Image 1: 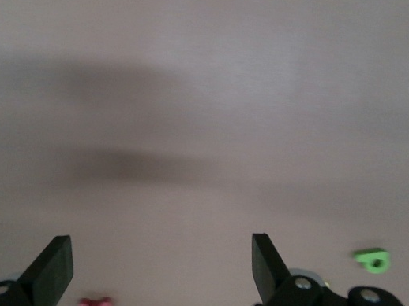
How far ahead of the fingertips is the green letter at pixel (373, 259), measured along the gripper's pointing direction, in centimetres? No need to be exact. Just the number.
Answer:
14
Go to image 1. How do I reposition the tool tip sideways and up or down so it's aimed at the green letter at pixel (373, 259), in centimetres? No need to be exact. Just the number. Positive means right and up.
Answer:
[21, -9]
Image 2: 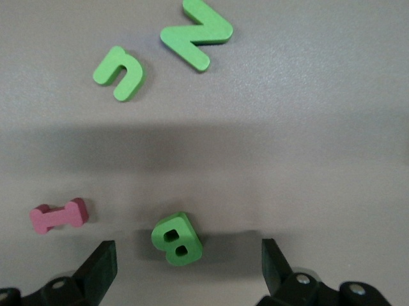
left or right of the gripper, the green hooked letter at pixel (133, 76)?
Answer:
left
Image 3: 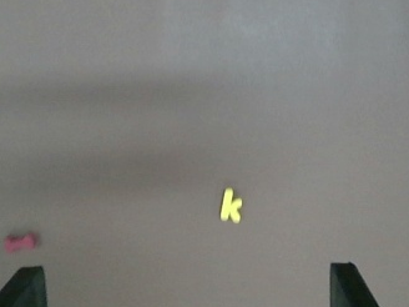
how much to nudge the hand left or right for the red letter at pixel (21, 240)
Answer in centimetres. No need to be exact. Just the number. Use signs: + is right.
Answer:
-20
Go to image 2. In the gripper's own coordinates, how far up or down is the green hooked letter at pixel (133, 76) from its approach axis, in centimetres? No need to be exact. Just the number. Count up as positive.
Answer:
11
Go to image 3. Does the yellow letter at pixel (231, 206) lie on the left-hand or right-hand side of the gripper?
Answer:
right
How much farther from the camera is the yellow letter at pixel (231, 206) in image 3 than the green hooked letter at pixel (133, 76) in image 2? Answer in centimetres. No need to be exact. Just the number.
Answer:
39
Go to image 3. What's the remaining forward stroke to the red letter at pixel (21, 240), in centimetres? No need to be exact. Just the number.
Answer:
34
